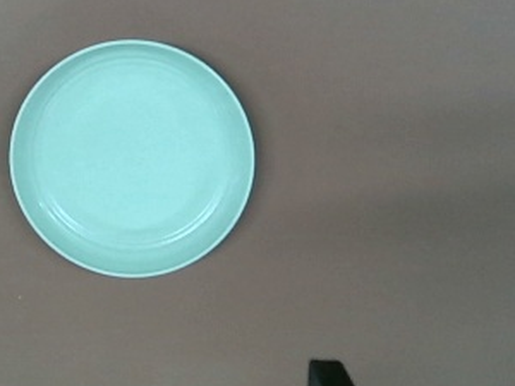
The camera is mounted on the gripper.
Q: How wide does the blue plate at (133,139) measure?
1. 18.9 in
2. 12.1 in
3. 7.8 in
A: 3
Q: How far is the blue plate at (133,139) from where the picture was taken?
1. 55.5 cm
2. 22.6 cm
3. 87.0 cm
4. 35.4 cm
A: 1
